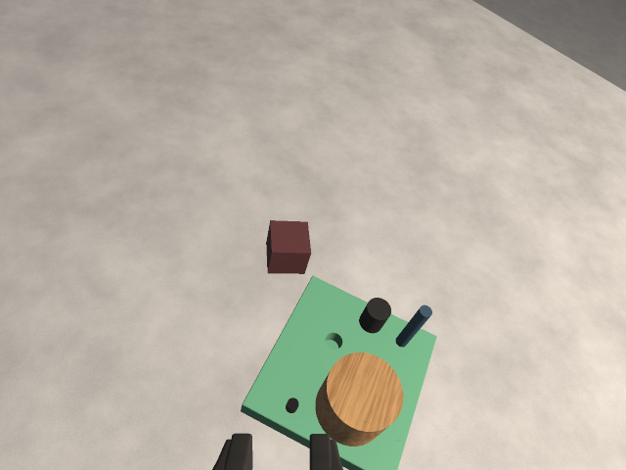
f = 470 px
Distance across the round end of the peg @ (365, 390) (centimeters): 5
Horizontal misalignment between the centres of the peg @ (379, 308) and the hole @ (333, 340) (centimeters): 3
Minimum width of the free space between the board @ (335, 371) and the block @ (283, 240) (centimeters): 1
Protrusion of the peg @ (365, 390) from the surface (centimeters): 4
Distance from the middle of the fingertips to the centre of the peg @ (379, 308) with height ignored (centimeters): 16
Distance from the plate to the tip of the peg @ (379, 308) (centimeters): 2
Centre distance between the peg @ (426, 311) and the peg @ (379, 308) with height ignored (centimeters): 3
